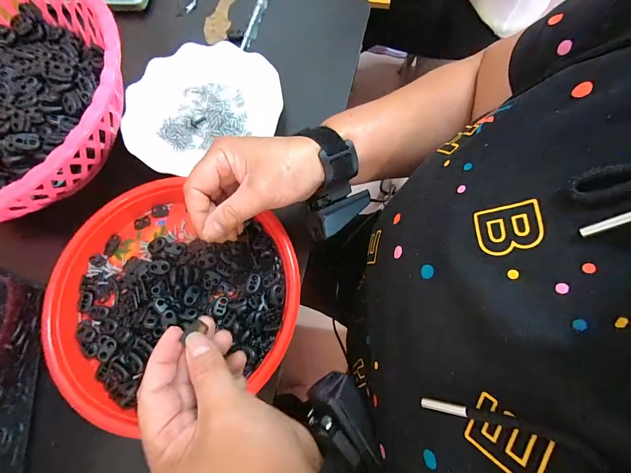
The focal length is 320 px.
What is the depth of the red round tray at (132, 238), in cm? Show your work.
Edges: (140, 185), (138, 437)
True size ≈ 25.1 cm
Size in the image = √((140 - 138)² + (437 - 185)²) = 252 px
Distance from the camera = focal length · true size / size in the image = 320 · 25.1 / 252 = 31.9 cm
